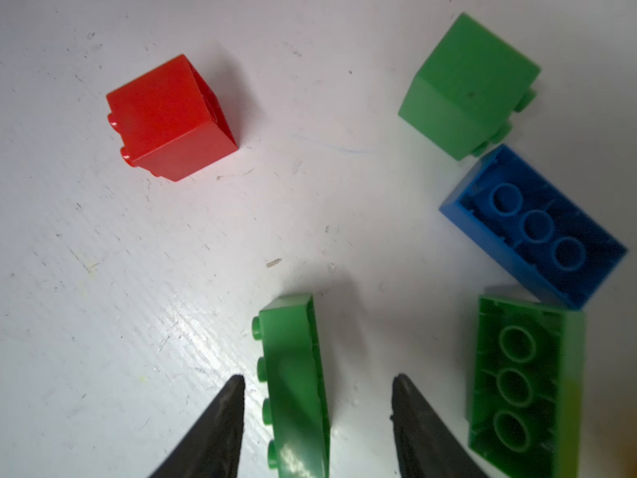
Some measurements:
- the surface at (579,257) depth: 10.9 centimeters
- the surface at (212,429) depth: 7.1 centimeters
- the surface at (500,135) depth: 10.7 centimeters
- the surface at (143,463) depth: 13.8 centimeters
